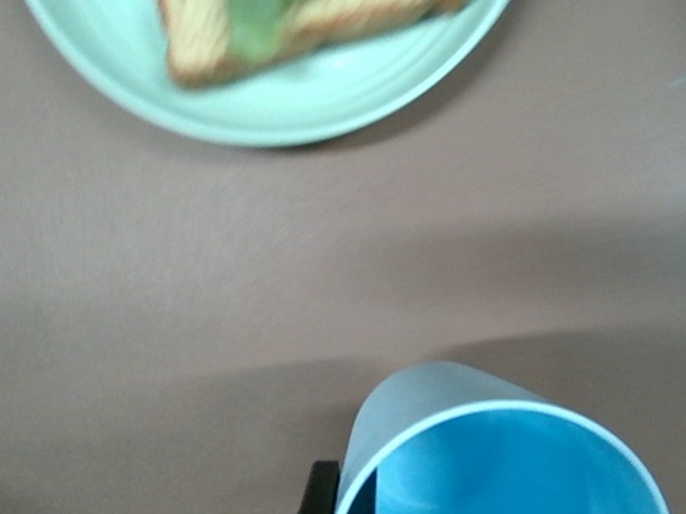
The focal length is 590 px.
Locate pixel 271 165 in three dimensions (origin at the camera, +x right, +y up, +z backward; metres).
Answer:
(-0.029, 0.037, -0.246)

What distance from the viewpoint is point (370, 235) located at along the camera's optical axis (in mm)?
243

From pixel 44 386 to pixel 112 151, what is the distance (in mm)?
106

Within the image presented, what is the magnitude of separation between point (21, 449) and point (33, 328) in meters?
0.06

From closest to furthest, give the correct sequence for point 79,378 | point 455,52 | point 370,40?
point 455,52 < point 370,40 < point 79,378

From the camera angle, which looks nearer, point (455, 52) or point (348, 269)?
point (455, 52)

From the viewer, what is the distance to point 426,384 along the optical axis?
169 millimetres

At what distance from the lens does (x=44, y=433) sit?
0.26 meters

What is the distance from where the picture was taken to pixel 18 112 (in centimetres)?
25.6

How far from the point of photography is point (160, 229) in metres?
0.25

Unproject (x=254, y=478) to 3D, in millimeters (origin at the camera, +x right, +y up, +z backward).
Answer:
(-38, -96, -250)

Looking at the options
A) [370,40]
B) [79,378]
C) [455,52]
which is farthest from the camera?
[79,378]

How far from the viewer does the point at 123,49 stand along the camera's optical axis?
0.24 metres

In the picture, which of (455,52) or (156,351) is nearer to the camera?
(455,52)

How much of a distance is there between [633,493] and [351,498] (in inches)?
2.61

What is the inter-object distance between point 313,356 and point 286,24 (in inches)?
5.06

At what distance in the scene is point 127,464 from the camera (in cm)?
25.6

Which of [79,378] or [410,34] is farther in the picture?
[79,378]

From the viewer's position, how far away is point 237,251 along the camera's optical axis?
0.25 metres

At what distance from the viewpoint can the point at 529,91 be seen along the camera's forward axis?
0.773ft

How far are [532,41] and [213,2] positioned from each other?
0.12 m

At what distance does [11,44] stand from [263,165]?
0.12m

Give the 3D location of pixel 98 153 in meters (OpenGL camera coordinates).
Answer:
(-0.101, 0.043, -0.253)
